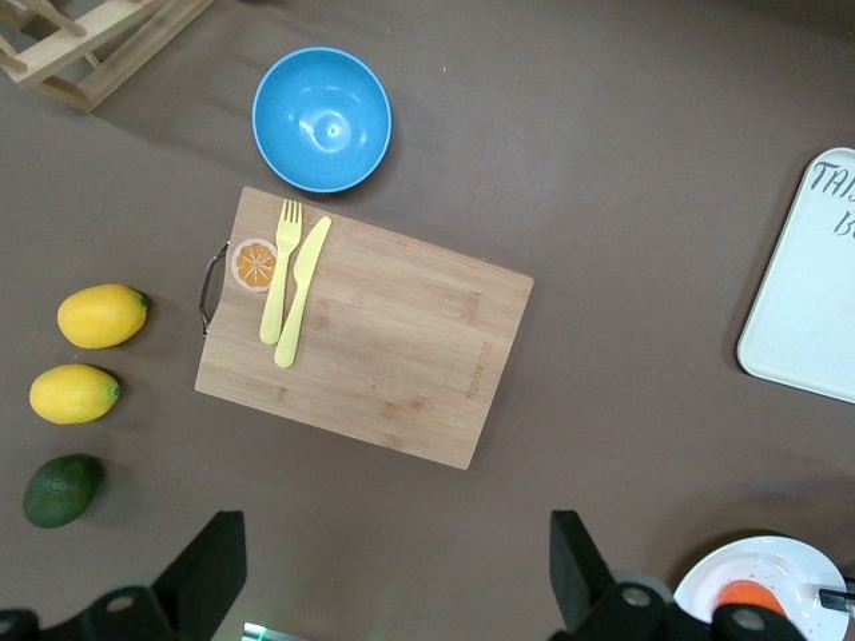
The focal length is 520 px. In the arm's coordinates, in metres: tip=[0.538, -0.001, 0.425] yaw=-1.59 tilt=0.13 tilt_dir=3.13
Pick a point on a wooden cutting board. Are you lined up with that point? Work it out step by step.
Wooden cutting board: pixel (410, 323)
Spot straight below the gripper: (421, 302)
Error right in the image ~ -0.013 m
Error up in the image ~ -0.024 m
Image right, in the arm's axes = (cos(yaw), sin(yaw)) = (cos(-1.59), sin(-1.59)) = (-0.019, -1.000)
Image up, in the arm's axes = (-sin(yaw), cos(yaw)) = (1.000, -0.019)
Move = error right * image right + error up * image up = -0.013 * (-0.019, -1.000) + (-0.024) * (1.000, -0.019) = (-0.024, 0.013) m
New position = tip + move = (0.538, -0.001) + (-0.024, 0.013) = (0.514, 0.012) m
Distance to move = sqrt((-0.024)**2 + 0.013**2) = 0.027 m
Lined up (within 0.02 m)? 0.027 >= 0.02, so no
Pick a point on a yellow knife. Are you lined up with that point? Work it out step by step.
Yellow knife: pixel (303, 266)
Spot straight below the gripper: (421, 302)
Error right in the image ~ -0.127 m
Error up in the image ~ 0.043 m
Image right, in the arm's axes = (cos(yaw), sin(yaw)) = (cos(-1.59), sin(-1.59)) = (-0.019, -1.000)
Image up, in the arm's axes = (-sin(yaw), cos(yaw)) = (1.000, -0.019)
Move = error right * image right + error up * image up = -0.127 * (-0.019, -1.000) + 0.043 * (1.000, -0.019) = (0.045, 0.126) m
New position = tip + move = (0.538, -0.001) + (0.045, 0.126) = (0.583, 0.125) m
Distance to move = sqrt(0.045**2 + 0.126**2) = 0.134 m
Lined up (within 0.02 m)? 0.134 >= 0.02, so no
